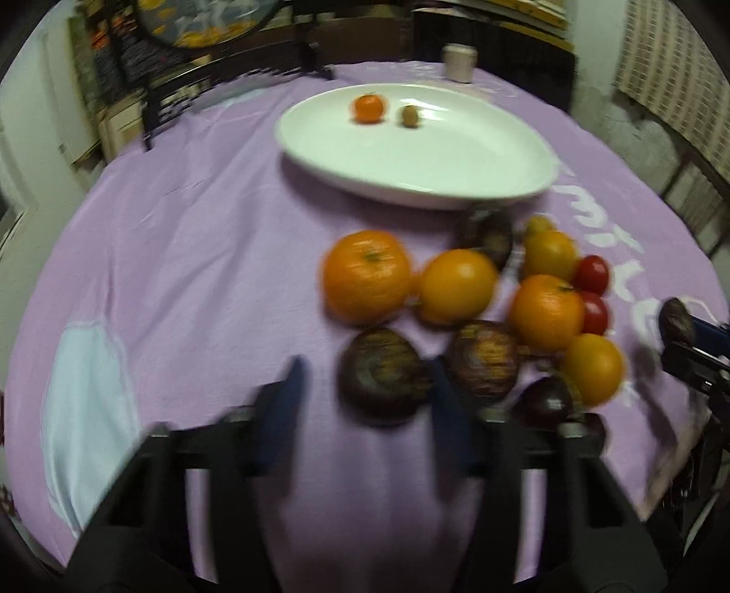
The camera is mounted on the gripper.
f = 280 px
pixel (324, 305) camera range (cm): 14
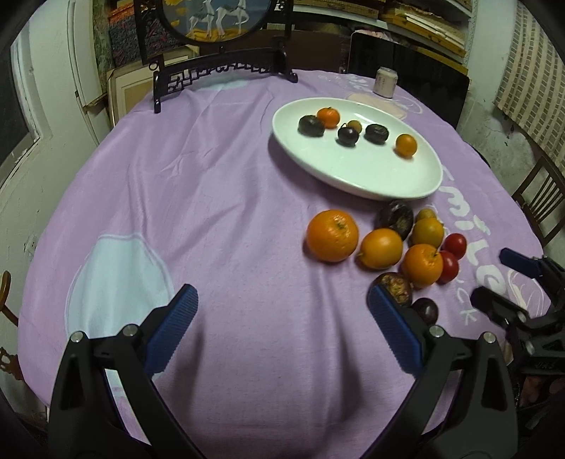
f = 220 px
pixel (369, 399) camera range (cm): 11
